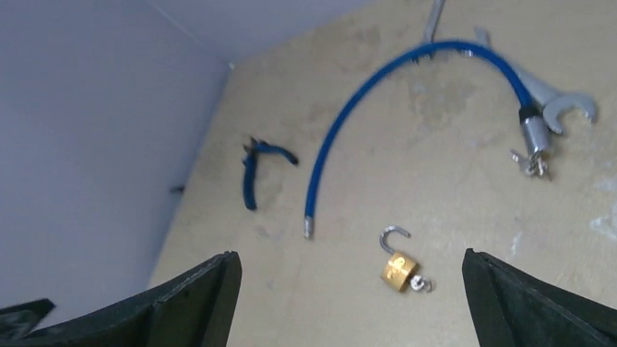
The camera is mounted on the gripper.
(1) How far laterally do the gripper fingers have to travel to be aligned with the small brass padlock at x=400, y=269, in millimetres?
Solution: 49mm to the right
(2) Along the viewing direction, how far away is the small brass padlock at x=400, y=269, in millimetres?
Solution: 433mm
